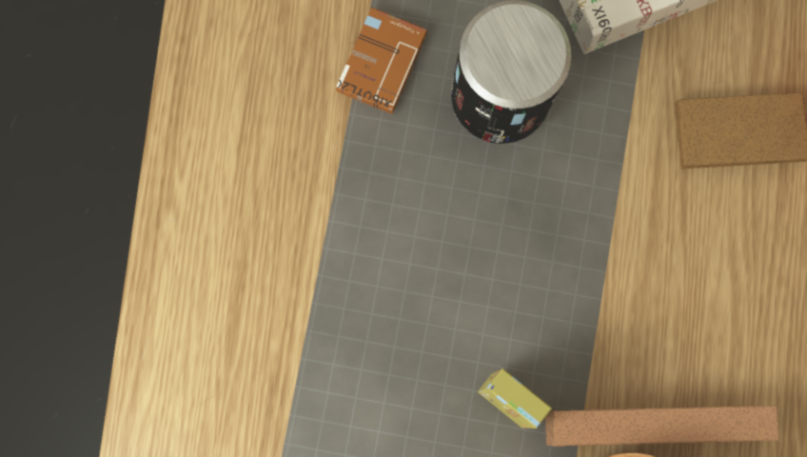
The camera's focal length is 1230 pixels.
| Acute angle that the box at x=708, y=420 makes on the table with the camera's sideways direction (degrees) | 1 |
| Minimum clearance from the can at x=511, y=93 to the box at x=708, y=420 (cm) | 19.7 |
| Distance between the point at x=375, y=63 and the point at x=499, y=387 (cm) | 26.4 |
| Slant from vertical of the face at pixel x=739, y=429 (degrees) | 90 |
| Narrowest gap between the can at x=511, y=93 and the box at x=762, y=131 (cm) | 9.3 |
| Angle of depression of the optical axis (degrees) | 81 |
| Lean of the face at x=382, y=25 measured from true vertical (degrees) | 90 |
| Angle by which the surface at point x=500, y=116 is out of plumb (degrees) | 0 |
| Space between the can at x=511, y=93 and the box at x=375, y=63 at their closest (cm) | 3.2 |
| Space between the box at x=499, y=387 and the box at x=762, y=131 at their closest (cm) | 20.7 |
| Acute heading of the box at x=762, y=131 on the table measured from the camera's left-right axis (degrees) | 4 |
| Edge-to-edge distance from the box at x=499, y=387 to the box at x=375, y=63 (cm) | 20.4 |
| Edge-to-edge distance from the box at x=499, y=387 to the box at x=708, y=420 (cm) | 0.6 |
